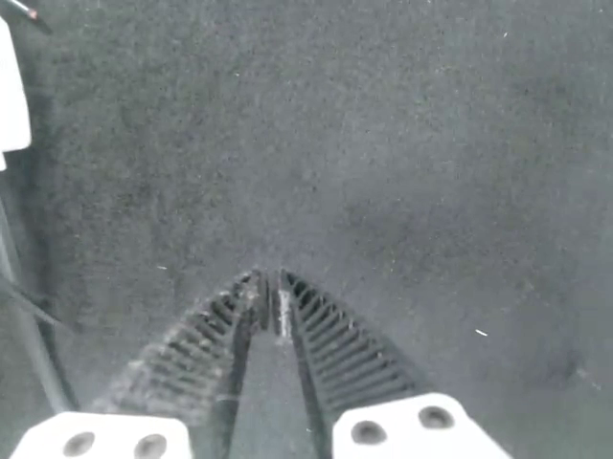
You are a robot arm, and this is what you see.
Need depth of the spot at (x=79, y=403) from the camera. 17.6 cm or so.
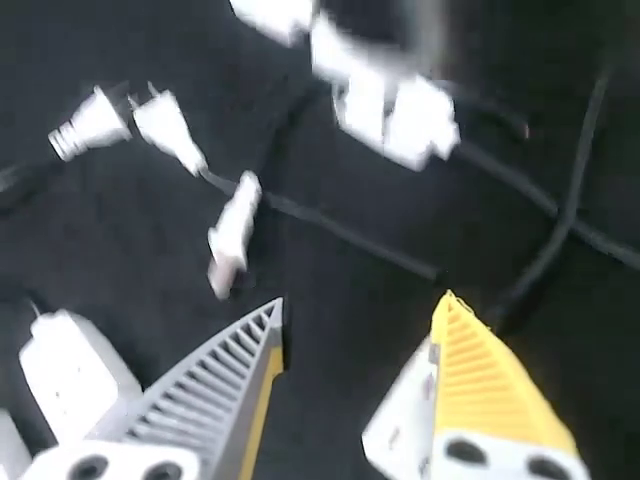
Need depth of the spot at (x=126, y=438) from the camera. 7.7 cm or so.
